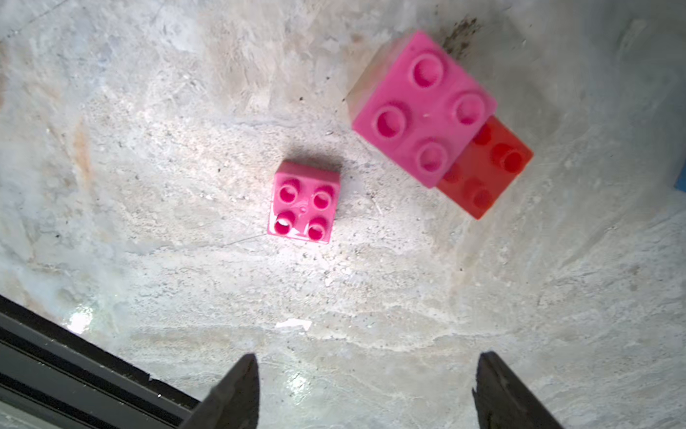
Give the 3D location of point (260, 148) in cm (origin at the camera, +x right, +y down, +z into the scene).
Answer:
(-4.2, -3.3, 17.1)

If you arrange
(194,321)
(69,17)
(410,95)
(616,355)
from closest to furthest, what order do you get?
(410,95), (69,17), (194,321), (616,355)

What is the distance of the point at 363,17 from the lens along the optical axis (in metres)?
0.148

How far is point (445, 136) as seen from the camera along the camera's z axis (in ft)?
0.308

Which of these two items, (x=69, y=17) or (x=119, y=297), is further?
(x=119, y=297)

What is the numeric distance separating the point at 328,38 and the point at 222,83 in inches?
2.17

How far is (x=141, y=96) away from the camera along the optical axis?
0.526 ft

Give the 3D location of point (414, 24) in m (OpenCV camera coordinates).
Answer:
(0.035, -0.086, 0.150)

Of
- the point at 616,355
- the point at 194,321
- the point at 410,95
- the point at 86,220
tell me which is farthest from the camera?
the point at 616,355

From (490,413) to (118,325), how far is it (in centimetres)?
20.9

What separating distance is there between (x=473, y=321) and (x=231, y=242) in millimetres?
159

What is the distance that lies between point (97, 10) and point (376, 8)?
0.125 meters

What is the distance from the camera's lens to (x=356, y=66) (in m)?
0.156

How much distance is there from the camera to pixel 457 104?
88 mm

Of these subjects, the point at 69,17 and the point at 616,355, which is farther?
the point at 616,355

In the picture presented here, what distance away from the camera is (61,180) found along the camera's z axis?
0.576 feet

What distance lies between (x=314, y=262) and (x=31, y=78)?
15.9 cm

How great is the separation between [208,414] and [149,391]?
186mm

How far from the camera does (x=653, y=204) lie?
188 mm

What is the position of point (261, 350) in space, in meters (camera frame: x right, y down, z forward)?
(-0.051, 0.079, 0.221)

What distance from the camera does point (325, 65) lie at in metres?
0.156

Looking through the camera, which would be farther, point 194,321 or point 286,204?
point 194,321

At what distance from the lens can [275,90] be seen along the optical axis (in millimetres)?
160
